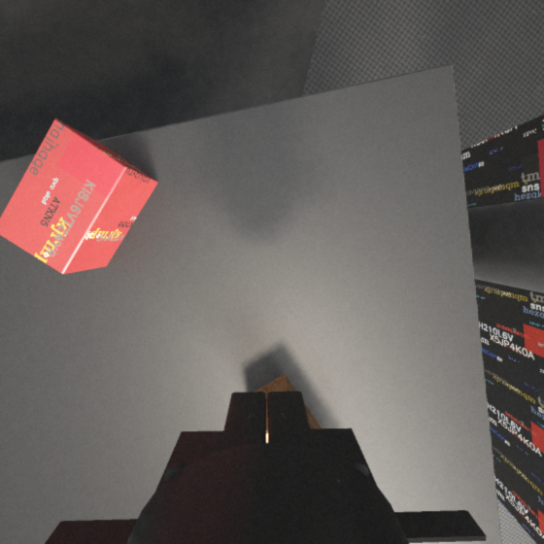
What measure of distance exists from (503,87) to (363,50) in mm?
437

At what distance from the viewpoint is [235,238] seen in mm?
203

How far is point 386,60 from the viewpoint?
76.7 cm

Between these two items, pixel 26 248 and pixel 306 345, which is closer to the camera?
pixel 26 248

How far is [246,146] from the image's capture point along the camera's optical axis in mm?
194

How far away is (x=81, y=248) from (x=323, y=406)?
0.706 feet

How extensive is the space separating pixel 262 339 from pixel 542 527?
953 mm

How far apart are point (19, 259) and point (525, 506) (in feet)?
3.722

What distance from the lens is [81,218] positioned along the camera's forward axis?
0.155 meters

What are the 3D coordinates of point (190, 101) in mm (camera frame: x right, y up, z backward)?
(-191, 401, -616)

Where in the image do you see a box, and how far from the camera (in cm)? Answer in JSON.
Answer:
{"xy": [75, 202], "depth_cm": 15.4}

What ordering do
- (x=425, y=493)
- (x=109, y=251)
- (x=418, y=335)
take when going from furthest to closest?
1. (x=425, y=493)
2. (x=418, y=335)
3. (x=109, y=251)

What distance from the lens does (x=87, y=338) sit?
21.2 cm

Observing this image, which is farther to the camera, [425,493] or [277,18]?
[277,18]

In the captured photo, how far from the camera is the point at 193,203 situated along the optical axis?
0.652 ft

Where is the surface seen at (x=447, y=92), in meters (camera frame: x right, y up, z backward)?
(0.128, 0.131, -0.191)

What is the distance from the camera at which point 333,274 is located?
208 millimetres

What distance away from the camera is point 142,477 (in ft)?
0.753
